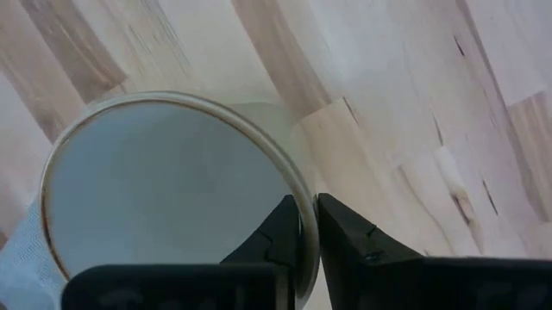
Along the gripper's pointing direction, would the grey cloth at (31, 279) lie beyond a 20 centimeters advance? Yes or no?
no

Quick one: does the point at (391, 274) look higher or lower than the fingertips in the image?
lower

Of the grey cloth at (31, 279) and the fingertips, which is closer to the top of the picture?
the fingertips

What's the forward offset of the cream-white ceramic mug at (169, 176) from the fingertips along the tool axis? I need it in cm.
approximately 0.8 centimeters

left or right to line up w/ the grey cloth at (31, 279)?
left

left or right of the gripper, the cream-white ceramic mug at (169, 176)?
left

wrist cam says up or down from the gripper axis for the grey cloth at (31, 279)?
down

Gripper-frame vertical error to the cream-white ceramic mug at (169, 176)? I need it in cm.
up: 0.8 centimeters

